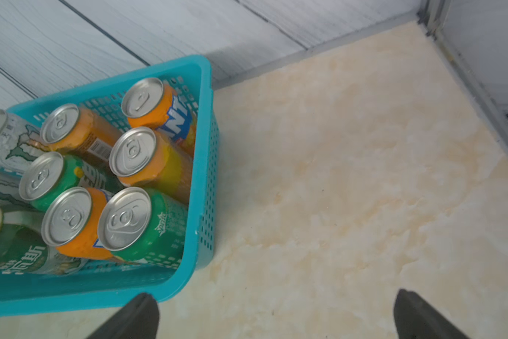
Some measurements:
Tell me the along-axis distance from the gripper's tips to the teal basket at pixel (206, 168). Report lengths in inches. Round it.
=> approx. 6 in
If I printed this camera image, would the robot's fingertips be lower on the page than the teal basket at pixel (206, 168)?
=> yes
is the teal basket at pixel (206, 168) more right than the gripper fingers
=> no
